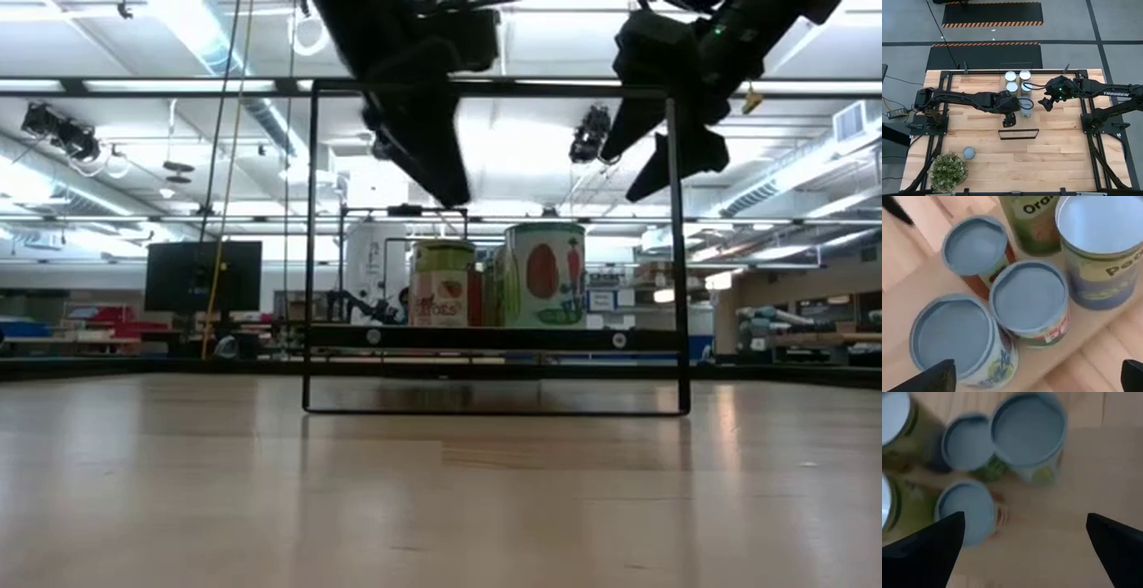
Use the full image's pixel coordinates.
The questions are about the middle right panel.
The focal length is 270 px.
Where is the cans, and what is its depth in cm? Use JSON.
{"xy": [1028, 305], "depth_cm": 22.0}
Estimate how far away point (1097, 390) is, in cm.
27.5
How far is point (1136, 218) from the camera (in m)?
0.175
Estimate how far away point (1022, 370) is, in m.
0.256
